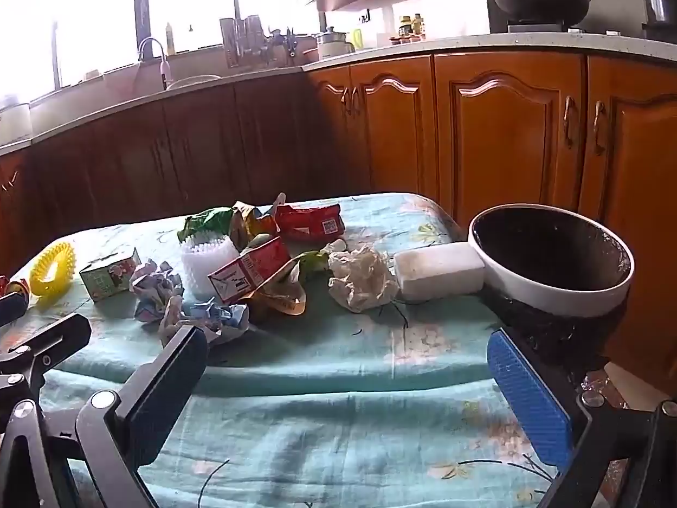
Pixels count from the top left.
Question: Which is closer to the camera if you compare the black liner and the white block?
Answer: white block

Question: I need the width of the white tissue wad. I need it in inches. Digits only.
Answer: 2.2

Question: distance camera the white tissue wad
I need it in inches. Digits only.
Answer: 11.6

